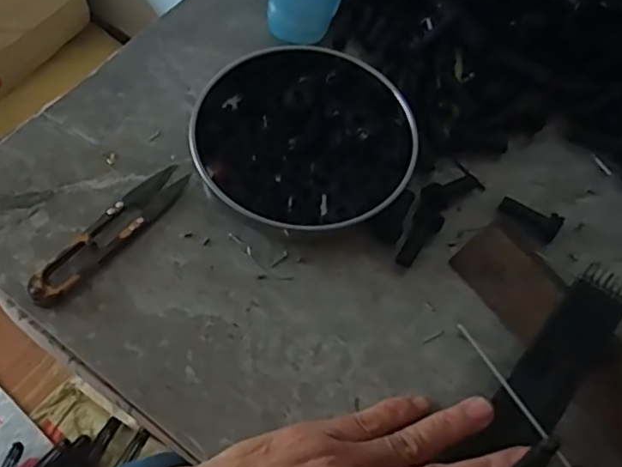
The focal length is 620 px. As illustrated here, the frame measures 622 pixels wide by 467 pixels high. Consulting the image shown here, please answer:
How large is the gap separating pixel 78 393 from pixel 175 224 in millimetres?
825

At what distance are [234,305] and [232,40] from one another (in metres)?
0.217

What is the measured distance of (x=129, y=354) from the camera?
339 mm

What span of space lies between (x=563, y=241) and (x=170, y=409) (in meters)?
0.264

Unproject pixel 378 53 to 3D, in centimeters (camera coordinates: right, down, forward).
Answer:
(4.9, -13.2, 45.8)

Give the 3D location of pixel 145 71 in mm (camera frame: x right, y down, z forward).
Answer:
(-119, -116, 437)

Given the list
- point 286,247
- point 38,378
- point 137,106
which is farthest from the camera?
point 38,378

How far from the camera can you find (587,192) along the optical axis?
426mm

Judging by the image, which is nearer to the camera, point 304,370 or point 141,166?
point 304,370

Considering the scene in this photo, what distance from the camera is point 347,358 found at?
1.149ft

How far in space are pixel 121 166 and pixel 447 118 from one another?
0.743ft

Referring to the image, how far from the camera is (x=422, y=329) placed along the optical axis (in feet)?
1.196

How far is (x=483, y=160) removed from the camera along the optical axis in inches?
16.93

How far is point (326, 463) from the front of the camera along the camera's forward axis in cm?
28.8

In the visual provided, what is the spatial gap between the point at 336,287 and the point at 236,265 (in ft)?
0.202

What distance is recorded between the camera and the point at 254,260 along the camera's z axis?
372mm

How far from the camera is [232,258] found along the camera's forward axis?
0.372 metres

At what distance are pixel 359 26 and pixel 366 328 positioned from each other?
0.238 metres

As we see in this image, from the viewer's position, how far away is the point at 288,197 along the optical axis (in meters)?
0.385

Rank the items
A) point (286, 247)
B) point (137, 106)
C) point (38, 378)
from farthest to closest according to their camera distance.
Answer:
point (38, 378) → point (137, 106) → point (286, 247)

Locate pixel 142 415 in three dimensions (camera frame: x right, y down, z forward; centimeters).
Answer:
(-9.0, 9.7, 32.6)

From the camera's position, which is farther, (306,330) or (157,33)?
(157,33)
